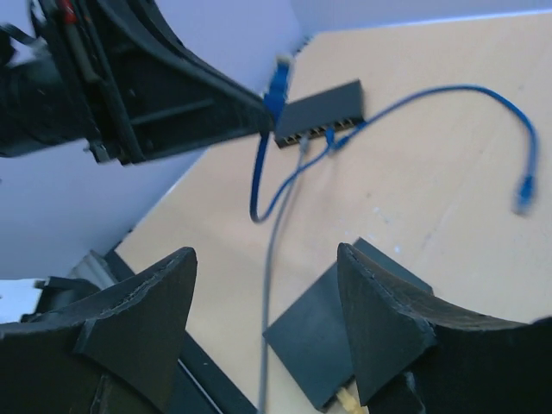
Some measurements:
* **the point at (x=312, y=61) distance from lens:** 0.78 metres
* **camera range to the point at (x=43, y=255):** 0.64 metres
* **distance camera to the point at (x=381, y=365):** 0.09 metres
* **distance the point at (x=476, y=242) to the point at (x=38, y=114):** 0.40 metres
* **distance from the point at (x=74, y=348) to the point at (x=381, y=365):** 0.07 metres
